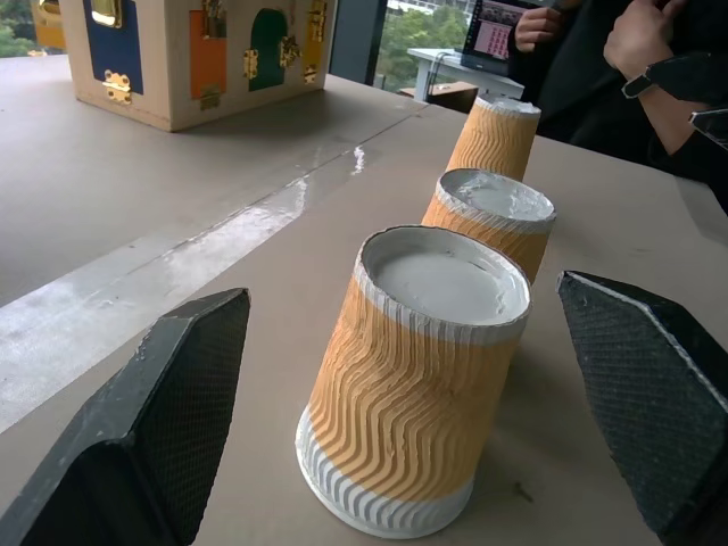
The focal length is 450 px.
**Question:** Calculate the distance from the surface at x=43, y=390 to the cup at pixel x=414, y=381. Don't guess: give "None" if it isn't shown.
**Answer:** Around 15.1 centimetres

